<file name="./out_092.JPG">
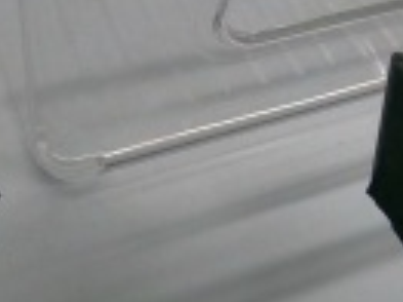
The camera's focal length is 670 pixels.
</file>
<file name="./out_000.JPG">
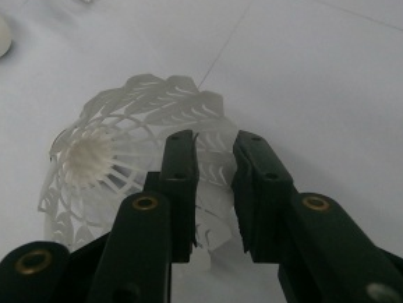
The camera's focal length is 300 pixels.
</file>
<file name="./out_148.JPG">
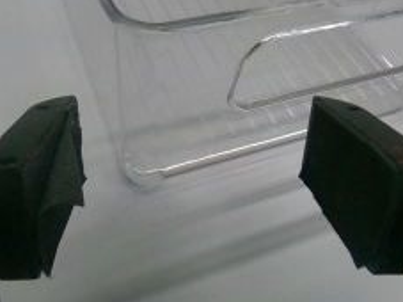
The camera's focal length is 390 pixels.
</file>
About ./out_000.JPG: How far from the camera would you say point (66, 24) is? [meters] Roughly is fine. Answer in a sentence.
Point (66, 24) has a depth from the camera of 0.17 m.

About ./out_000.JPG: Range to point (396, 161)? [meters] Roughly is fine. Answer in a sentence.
The distance between the lens and point (396, 161) is 0.13 m.

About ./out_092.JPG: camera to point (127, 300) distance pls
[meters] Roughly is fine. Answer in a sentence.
The depth of point (127, 300) is 0.14 m.

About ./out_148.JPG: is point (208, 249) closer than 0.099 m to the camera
nope

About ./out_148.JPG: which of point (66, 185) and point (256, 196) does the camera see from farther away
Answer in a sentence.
Between point (66, 185) and point (256, 196), the object deeper in the scene is point (256, 196).

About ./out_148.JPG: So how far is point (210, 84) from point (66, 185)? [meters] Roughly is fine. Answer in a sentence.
The 3D distance between point (210, 84) and point (66, 185) comes to 0.05 m.

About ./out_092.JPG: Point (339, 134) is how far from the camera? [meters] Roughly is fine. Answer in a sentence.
Measured from the camera, point (339, 134) is 0.17 m away.

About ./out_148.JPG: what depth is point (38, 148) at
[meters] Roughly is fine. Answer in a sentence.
The camera is separated from point (38, 148) by 0.08 m.

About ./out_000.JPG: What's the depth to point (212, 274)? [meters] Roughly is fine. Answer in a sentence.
From the lens, point (212, 274) is about 0.12 m away.

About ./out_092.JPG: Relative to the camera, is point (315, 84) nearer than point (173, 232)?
nope

